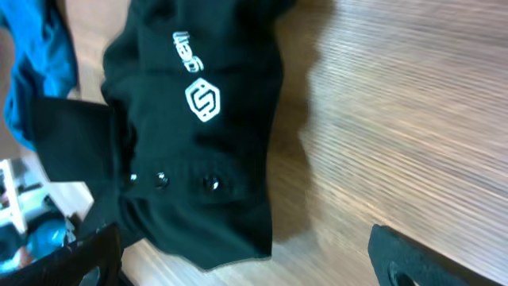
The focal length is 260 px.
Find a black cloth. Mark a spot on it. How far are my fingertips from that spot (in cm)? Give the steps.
Where the fingertips would meet: at (251, 237), depth ≈ 9.5 cm
Black cloth: at (193, 64), depth ≈ 14.6 cm
Ahead = object depth - fingertip depth = 14.6 - 9.5 = 5.1 cm
Right of the fingertips ≈ -3.3 cm
Down from the fingertips ≈ -7.9 cm
Straight-line distance = sqrt(ahead^2 + right^2 + down^2) = sqrt(5.1^2 + (-3.3)^2 + (-7.9)^2) = 10.0 cm
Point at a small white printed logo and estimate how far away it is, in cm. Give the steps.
Position in the image: (202, 92)
Edges: (191, 84), (217, 114)
Span in pixels = sqrt((217 - 191)^2 + (114 - 84)^2) = 40 px
Real span ≈ 2.3 cm
Distance = focal length * real span / span in pixels = 260 * 2.3 / 40 = 14.9 cm
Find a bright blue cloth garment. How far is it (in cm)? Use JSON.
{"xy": [44, 72], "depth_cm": 39.4}
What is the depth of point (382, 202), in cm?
15.6
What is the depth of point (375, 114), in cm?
14.7
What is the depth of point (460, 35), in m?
0.117
